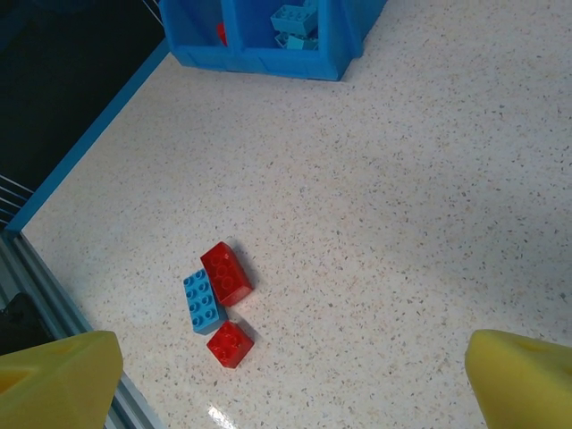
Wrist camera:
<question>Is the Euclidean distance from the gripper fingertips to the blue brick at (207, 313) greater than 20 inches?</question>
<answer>no</answer>
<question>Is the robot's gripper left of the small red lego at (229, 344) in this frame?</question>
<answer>no</answer>
